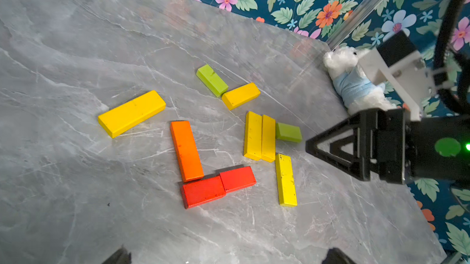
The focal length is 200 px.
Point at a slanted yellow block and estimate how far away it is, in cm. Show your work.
Location: (252, 137)
Opposite edges: (252, 159), (253, 112)
Span in the image = sqrt((253 - 252)^2 + (159 - 112)^2) = 47 px
Actual span: about 9.1 cm
Depth = focal length * actual span / span in the image = 200 * 9.1 / 47 = 38.7 cm
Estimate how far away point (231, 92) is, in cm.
39.9
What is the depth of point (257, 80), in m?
0.477
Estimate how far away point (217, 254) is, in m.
0.269
